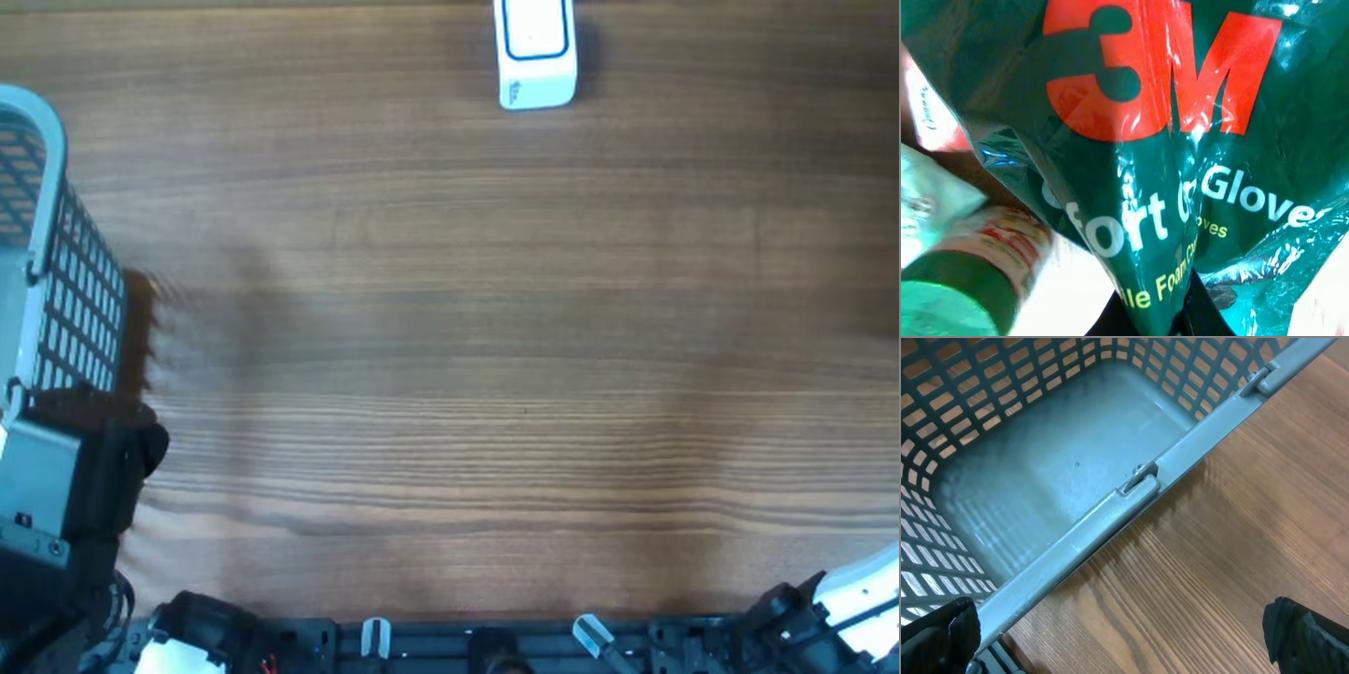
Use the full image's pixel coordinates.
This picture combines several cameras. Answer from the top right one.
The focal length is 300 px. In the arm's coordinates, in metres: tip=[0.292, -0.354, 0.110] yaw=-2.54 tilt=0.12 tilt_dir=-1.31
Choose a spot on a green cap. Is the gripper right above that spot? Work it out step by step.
Green cap: pixel (950, 279)
Going straight down, the gripper lands at: (1156, 164)
Offset right in the picture ≈ -0.104 m
Offset up in the picture ≈ -0.038 m
Picture right, in the arm's axes = (cos(yaw), sin(yaw)) = (cos(-2.54), sin(-2.54)) = (-0.824, -0.566)
Picture up, in the arm's axes = (-sin(yaw), cos(yaw)) = (0.566, -0.824)
Move = offset right · picture right + offset up · picture up = -0.104 · (-0.824, -0.566) + (-0.038) · (0.566, -0.824) = (0.064, 0.090) m
New position = tip + move = (0.292, -0.354) + (0.064, 0.090) = (0.356, -0.264) m
Length of the move = √(0.064² + 0.090²) = 0.110 m
Lined up (within 0.02 m)? 0.110 ≥ 0.02, so no
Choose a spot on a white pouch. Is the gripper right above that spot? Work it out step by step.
White pouch: pixel (905, 205)
Going straight down, the gripper lands at: (1156, 164)
Offset right in the picture ≈ -0.161 m
Offset up in the picture ≈ -0.021 m
Picture right, in the arm's axes = (cos(yaw), sin(yaw)) = (cos(-2.54), sin(-2.54)) = (-0.824, -0.566)
Picture up, in the arm's axes = (-sin(yaw), cos(yaw)) = (0.566, -0.824)
Move = offset right · picture right + offset up · picture up = -0.161 · (-0.824, -0.566) + (-0.021) · (0.566, -0.824) = (0.121, 0.108) m
New position = tip + move = (0.292, -0.354) + (0.121, 0.108) = (0.413, -0.246) m
Length of the move = √(0.121² + 0.108²) = 0.162 m
Lined up (within 0.02 m)? 0.162 ≥ 0.02, so no
